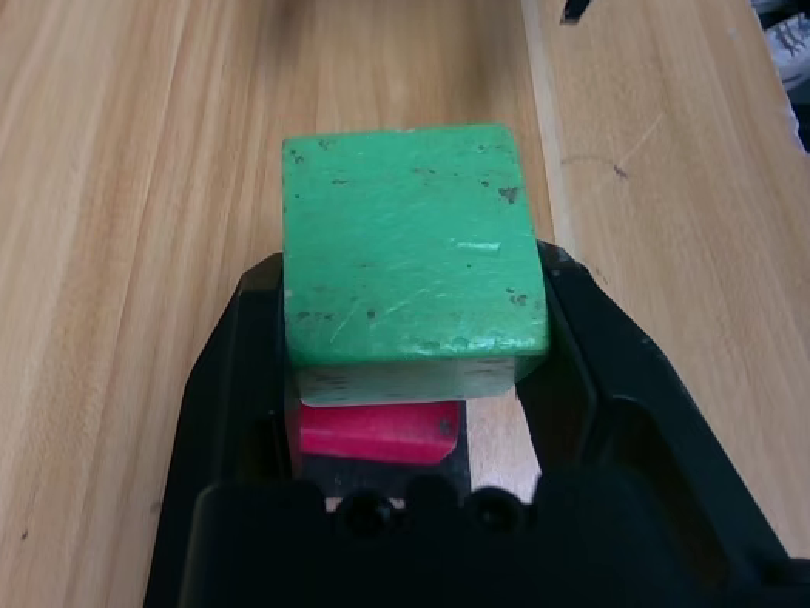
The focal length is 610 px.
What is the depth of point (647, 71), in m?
0.231
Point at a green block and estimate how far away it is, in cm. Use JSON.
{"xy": [417, 295], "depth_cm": 10.0}
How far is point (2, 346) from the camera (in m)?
0.187
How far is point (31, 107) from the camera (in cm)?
22.9
